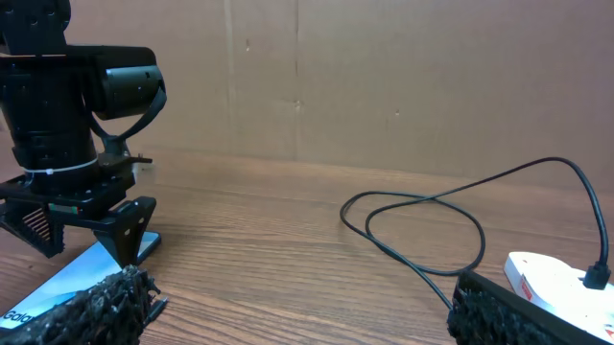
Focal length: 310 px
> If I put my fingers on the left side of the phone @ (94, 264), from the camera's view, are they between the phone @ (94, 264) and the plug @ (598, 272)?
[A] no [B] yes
A
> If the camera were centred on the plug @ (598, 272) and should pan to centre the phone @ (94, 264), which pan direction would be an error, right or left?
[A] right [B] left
A
